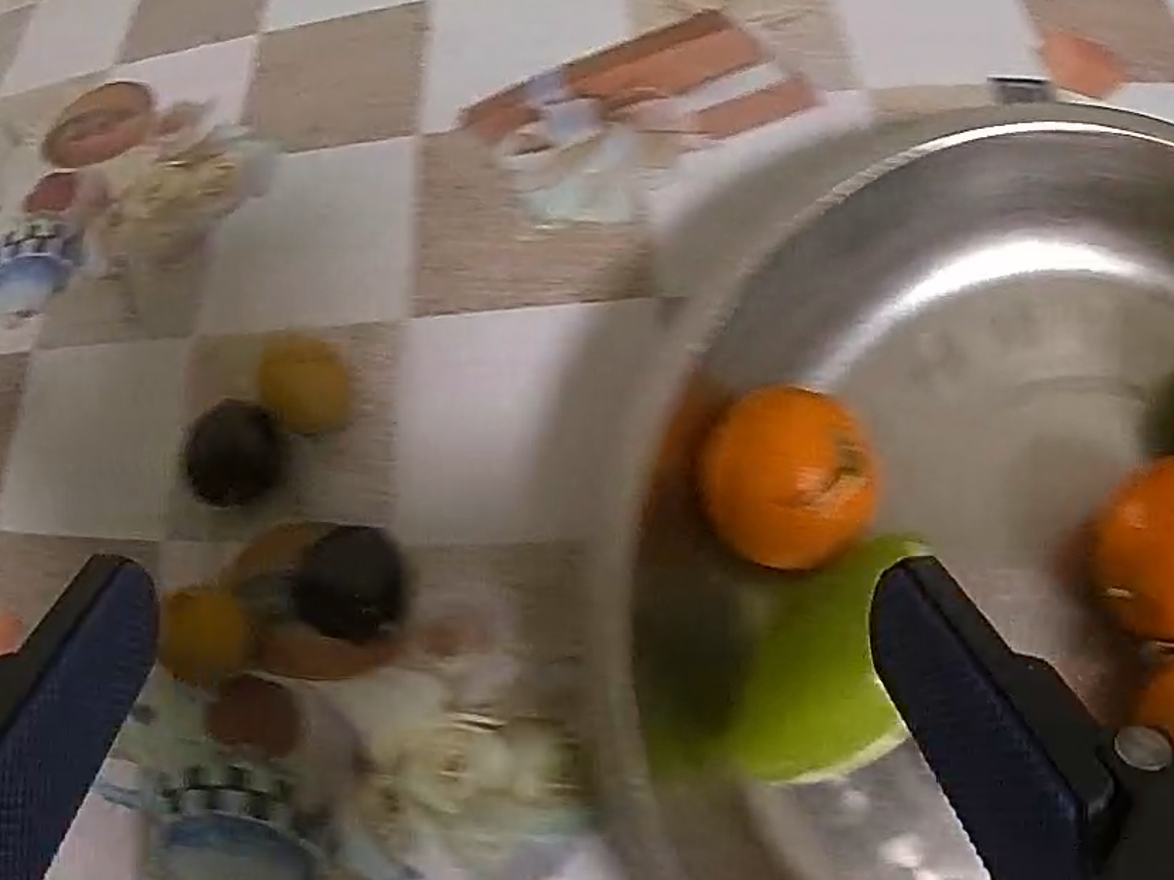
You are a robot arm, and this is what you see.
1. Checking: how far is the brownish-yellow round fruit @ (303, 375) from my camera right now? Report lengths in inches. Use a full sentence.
From the viewpoint of this photo, the brownish-yellow round fruit @ (303, 375) is 8.0 inches away.
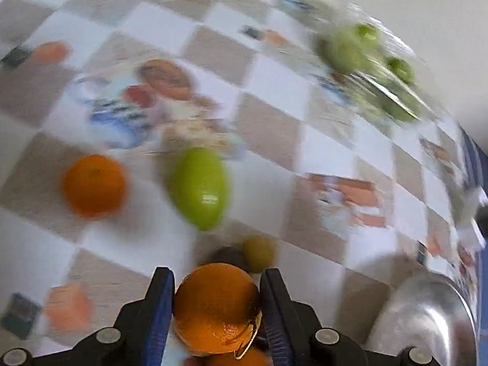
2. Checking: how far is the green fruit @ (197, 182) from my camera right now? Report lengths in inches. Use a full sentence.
From the viewpoint of this photo, the green fruit @ (197, 182) is 7.5 inches away.
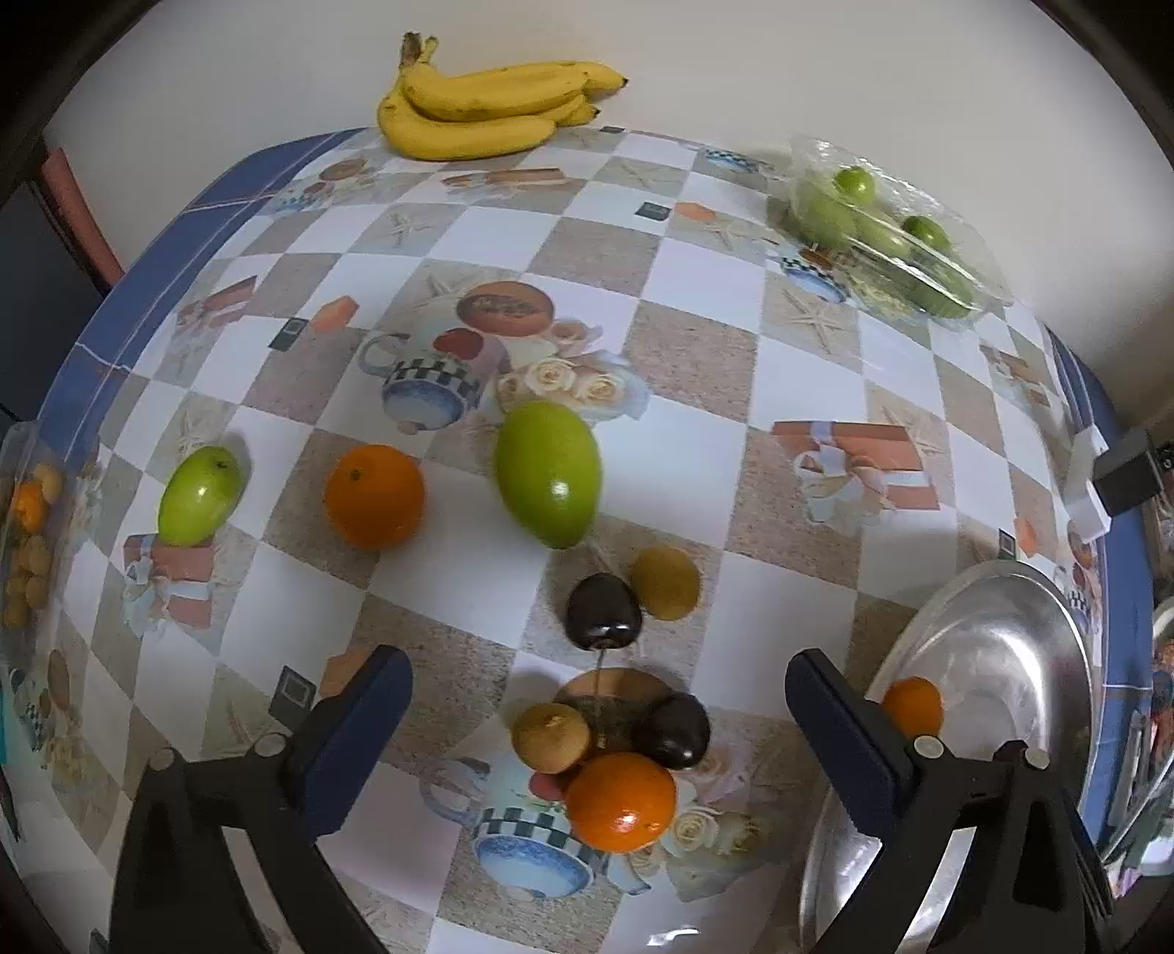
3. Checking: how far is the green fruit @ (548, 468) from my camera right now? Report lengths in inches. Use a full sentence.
From the viewpoint of this photo, the green fruit @ (548, 468) is 5.8 inches away.
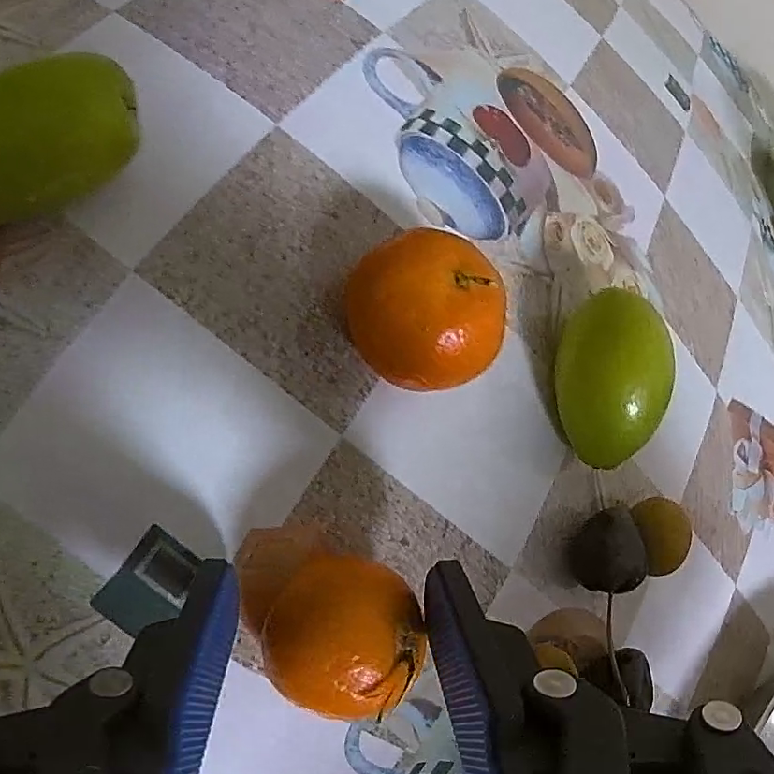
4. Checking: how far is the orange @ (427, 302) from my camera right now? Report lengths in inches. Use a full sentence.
From the viewpoint of this photo, the orange @ (427, 302) is 4.8 inches away.
